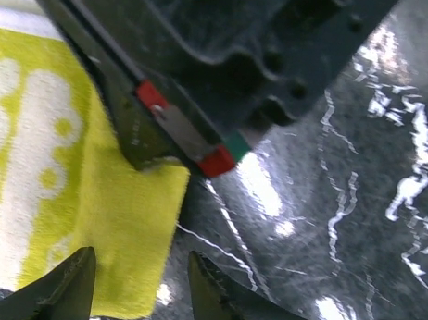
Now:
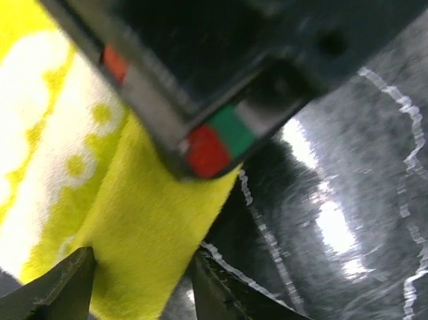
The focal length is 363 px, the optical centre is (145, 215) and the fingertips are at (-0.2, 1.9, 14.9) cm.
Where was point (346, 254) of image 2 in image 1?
[281, 207]
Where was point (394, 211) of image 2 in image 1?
[316, 165]
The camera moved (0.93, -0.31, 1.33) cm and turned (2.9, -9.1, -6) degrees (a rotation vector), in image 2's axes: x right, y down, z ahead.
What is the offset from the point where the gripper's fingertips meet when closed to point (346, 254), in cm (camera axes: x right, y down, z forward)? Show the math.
Same point in image 1: (281, 207)
Lens distortion: small, but the point shifts too little to triangulate reliably
Estimated depth ≈ 13.8 cm
Right of the camera = (x - centre x) × depth / focal length = (346 - 145) × 13.8 / 363 = 7.6 cm
Down from the camera = (y - centre y) × depth / focal length = (254 - 215) × 13.8 / 363 = 1.5 cm
Offset = (right, down, depth) - fingertips = (7.6, 1.5, 13.8) - (-0.2, 1.9, 14.9) = (7.8, -0.4, -1.1) cm
Between the fingers? no
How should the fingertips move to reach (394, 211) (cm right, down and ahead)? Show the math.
Same point in image 1: (316, 165)
Lens distortion: small
With the camera's turn undone = (316, 165) rotated by (-2.9, 9.1, 6) degrees = (396, 203)
Shift in y = 203 - 211 = -8 px, too small to triangulate
Estimated depth ≈ 13.0 cm
Right of the camera = (x - centre x) × depth / focal length = (394 - 145) × 13.0 / 363 = 8.9 cm
Down from the camera = (y - centre y) × depth / focal length = (211 - 215) × 13.0 / 363 = -0.1 cm
Offset = (right, down, depth) - fingertips = (8.9, -0.1, 13.0) - (-0.2, 1.9, 14.9) = (9.1, -2.0, -1.9) cm
Between the fingers? no
